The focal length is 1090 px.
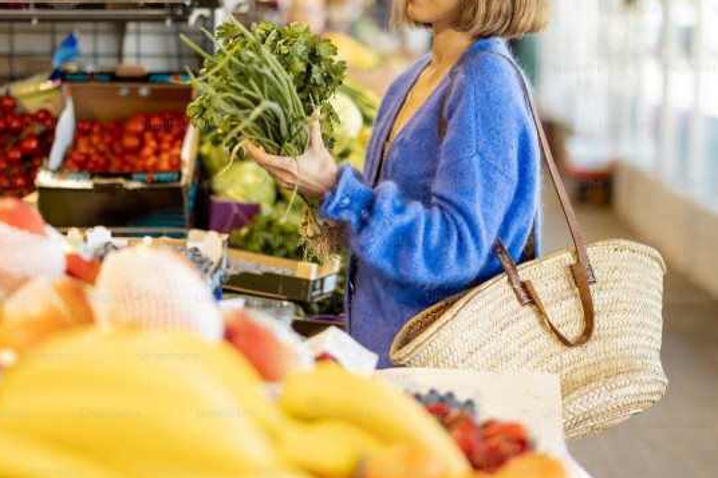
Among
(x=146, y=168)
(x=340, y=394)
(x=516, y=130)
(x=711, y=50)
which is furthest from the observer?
(x=711, y=50)

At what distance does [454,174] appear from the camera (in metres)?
2.12

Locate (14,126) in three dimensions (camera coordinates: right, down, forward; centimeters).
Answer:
(-120, -39, 371)

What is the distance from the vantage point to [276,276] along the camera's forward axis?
3.20 meters

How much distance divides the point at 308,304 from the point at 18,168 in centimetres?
119

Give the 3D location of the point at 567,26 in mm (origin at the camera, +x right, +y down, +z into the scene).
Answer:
(2898, -2974, 15332)

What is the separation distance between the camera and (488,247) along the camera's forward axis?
7.01 ft

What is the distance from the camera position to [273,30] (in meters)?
2.32

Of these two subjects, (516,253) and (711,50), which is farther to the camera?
(711,50)

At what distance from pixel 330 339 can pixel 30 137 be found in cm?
229

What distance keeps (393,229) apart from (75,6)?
182 centimetres

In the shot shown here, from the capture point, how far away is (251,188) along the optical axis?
12.8 feet

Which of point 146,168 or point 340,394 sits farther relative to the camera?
point 146,168

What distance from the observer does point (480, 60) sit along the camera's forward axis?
2.19 metres

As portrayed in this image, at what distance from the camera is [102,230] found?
2.13 metres

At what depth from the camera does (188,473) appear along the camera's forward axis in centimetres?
98

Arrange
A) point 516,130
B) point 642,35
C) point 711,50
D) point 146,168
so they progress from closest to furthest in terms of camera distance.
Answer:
point 516,130 < point 146,168 < point 711,50 < point 642,35

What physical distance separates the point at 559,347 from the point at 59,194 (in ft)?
6.06

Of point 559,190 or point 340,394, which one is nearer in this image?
point 340,394

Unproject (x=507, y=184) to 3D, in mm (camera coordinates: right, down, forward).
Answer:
(287, -107, 2144)

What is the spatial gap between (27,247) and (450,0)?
1.18 metres

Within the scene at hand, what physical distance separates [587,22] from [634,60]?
10.0 ft

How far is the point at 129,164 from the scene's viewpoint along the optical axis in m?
3.57
